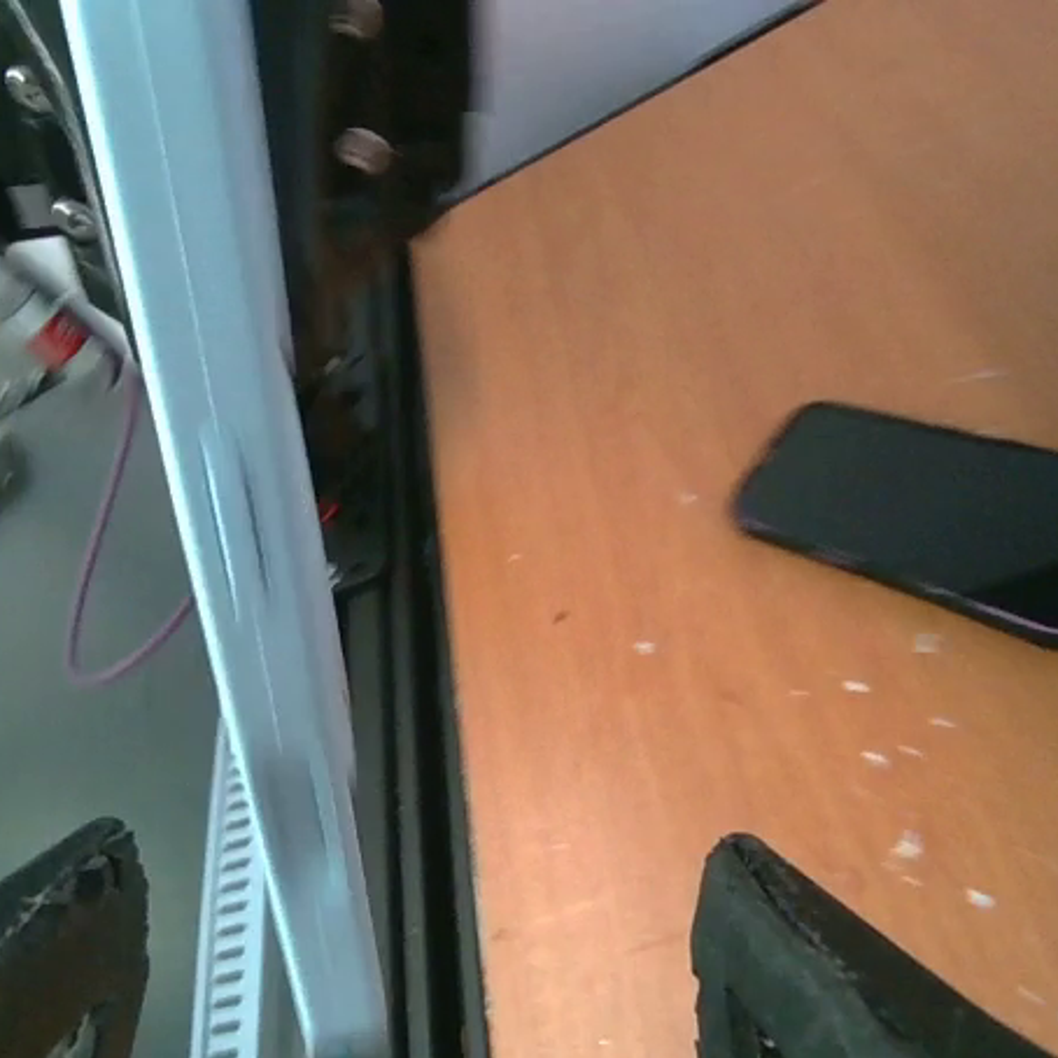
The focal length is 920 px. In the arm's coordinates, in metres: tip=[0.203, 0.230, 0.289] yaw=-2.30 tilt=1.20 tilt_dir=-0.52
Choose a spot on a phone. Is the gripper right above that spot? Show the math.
Phone: at (1026, 537)
Where the gripper would land: below the image
Error right in the image ≈ 0.115 m
Error up in the image ≈ 0.182 m
Image right, in the arm's axes = (cos(yaw), sin(yaw)) = (cos(-2.30), sin(-2.30)) = (-0.666, -0.746)
Image up, in the arm's axes = (-sin(yaw), cos(yaw)) = (0.746, -0.666)
Move = error right × image right + error up × image up = 0.115 × (-0.666, -0.746) + 0.182 × (0.746, -0.666) = (0.059, -0.207) m
Target = tip + move = (0.203, 0.230) + (0.059, -0.207) = (0.262, 0.023) m
Distance to move = √(0.059² + (-0.207)²) = 0.215 m
Lined up (within 0.02 m)? 0.215 ≥ 0.02, so no
